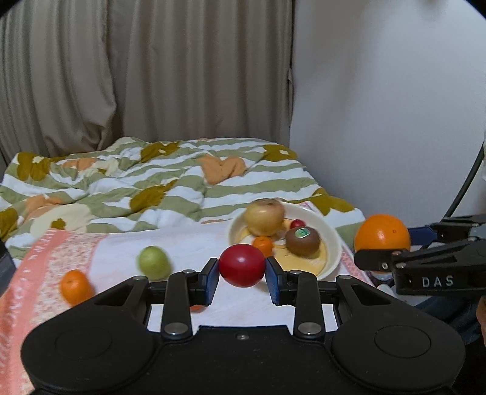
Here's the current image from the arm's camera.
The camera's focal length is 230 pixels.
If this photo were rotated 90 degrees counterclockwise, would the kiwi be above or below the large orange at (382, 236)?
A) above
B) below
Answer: B)
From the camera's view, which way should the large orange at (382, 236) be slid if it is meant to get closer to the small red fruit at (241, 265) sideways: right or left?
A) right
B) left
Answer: B)
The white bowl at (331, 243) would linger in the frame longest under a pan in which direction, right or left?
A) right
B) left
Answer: A)
